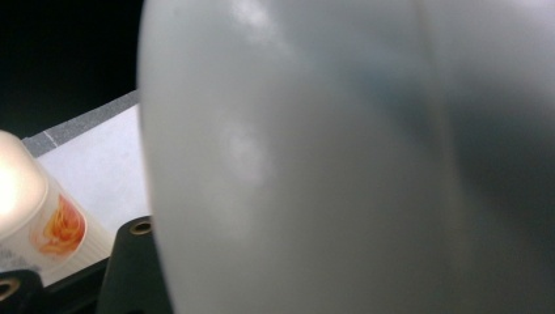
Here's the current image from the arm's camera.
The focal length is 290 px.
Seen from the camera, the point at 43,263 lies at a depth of 186mm.
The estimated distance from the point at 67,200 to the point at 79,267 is 53mm.
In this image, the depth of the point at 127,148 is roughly 415mm.
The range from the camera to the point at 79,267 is 213mm.
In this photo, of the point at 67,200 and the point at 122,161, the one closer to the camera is the point at 67,200.
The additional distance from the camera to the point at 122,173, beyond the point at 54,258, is 197mm.
